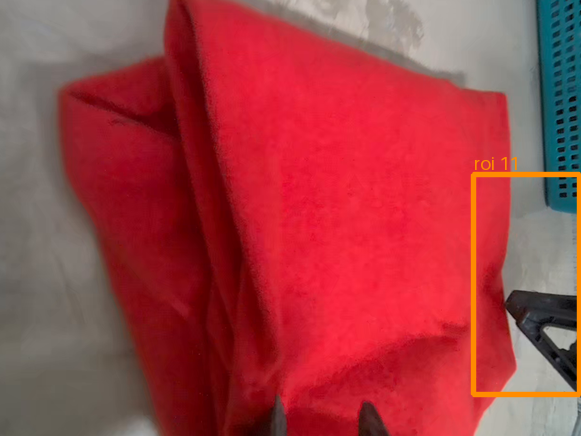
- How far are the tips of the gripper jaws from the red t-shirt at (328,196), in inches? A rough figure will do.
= 3
